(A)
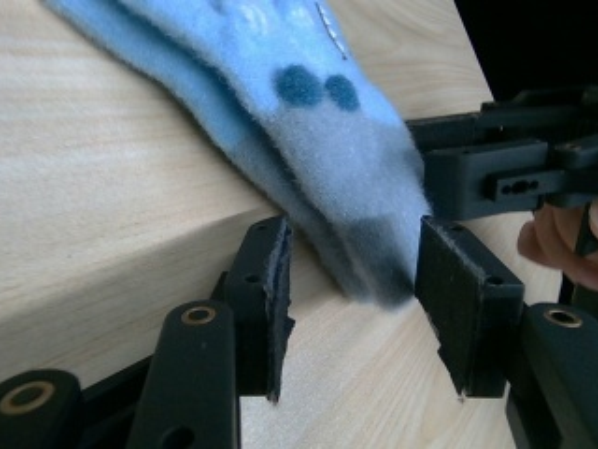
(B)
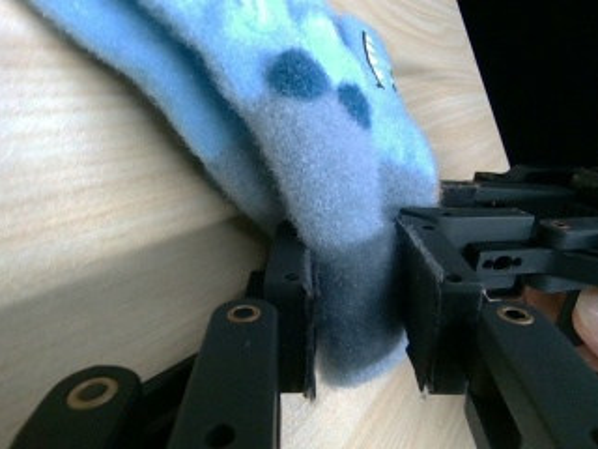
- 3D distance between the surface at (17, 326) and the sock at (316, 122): 7 centimetres
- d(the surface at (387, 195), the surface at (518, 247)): 4 centimetres
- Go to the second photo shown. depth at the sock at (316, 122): 10 centimetres
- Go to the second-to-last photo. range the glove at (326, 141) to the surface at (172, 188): 4 centimetres
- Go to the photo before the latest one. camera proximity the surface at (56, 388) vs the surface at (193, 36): the surface at (56, 388)
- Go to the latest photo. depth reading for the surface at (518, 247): 11 centimetres
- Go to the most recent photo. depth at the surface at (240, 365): 5 centimetres
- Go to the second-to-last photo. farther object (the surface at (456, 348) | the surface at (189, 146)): the surface at (189, 146)
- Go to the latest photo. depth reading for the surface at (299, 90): 9 centimetres
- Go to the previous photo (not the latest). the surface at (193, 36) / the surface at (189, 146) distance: 3 centimetres
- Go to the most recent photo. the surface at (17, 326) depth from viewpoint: 7 centimetres
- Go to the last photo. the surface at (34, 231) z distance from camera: 7 centimetres
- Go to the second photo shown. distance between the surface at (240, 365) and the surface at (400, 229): 6 centimetres
